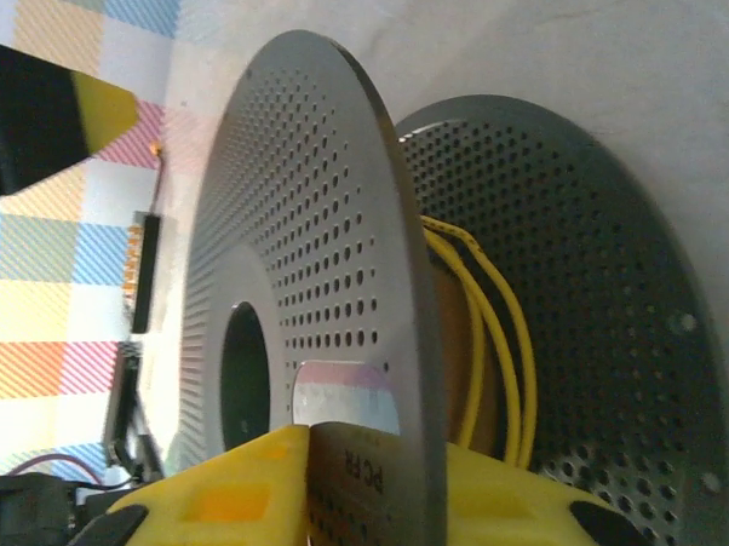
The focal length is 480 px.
(1) Find the distance between the spot at (x=281, y=449) and the camera. I need it in cm. Digits only.
Solution: 8.0
(2) Need to know if the spot at (x=205, y=159) is further from the camera than the spot at (x=294, y=11).
Solution: yes
(3) In this picture, how far from the camera is the spot at (x=87, y=306)? I need it in cm. Digits only.
Solution: 66.2
(4) How far into the scene is the spot at (x=214, y=275), counting from the camera? I need it in cm. Digits only.
Solution: 17.6
(5) Give me the range from the camera to the spot at (x=707, y=427). I need it in cm. Digits only.
Solution: 10.0
